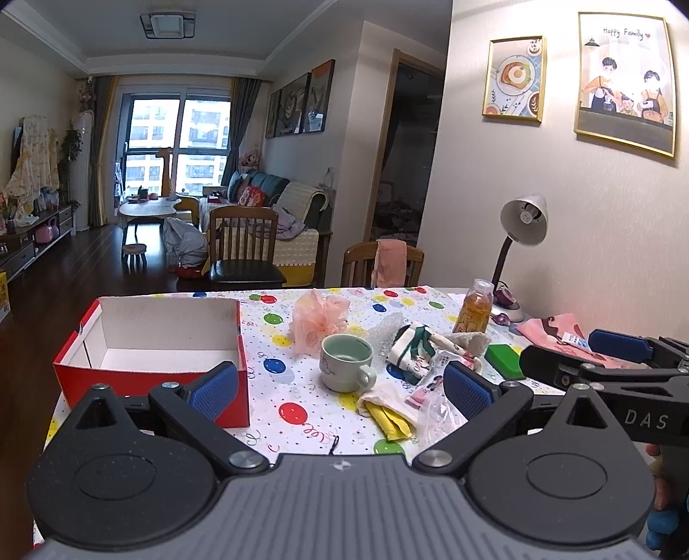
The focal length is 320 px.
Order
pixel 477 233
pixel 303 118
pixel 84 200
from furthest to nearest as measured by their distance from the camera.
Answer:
pixel 84 200 → pixel 303 118 → pixel 477 233

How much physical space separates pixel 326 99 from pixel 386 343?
8.195 feet

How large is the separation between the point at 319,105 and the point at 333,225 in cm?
117.9

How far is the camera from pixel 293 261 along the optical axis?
2246 mm

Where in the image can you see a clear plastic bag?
(435,418)

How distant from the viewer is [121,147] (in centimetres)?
375.2

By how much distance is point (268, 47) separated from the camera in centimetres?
306.1

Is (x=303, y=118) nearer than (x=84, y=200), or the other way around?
(x=303, y=118)

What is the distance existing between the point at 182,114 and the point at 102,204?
5.996 feet

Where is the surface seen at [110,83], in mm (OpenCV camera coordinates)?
(-3324, -2927, 3021)

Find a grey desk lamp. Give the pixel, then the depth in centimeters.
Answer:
(517, 233), 78.8 centimeters

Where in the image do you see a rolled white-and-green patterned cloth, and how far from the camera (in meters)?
(416, 349), 0.632 meters

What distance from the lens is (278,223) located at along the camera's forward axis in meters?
2.14

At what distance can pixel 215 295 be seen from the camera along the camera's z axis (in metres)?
0.79

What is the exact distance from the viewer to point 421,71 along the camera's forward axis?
7.382 ft

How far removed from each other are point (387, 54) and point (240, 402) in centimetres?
262.5

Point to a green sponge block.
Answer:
(504, 360)

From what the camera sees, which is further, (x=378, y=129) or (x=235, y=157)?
(x=235, y=157)

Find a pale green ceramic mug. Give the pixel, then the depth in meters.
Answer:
[347, 362], 0.491 meters

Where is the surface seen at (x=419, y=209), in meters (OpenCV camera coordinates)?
(1.007, -1.009, 3.999)

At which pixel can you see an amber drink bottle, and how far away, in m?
(474, 308), 0.610 m

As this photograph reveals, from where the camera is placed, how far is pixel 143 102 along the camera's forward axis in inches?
144.01

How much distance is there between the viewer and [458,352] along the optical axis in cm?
59.8
